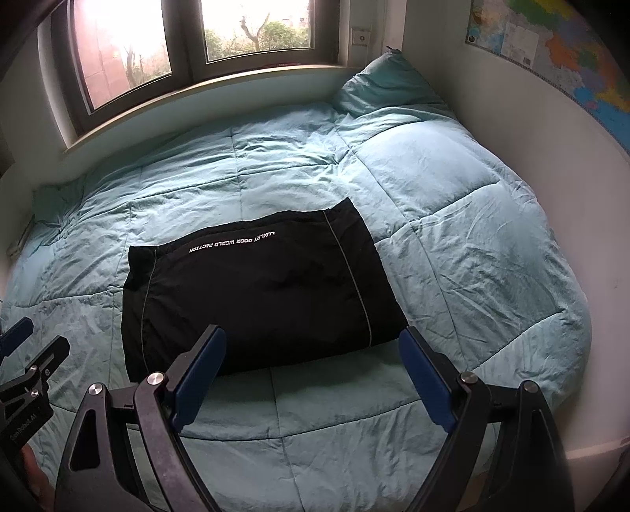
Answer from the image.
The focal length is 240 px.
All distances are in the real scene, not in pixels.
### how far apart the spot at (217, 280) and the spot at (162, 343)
150 millimetres

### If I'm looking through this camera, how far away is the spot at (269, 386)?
364 millimetres

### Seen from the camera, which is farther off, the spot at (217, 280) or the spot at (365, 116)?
the spot at (365, 116)

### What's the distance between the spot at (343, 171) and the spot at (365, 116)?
271 millimetres

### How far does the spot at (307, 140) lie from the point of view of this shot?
759 millimetres

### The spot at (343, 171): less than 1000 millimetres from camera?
yes

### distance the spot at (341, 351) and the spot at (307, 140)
688 millimetres

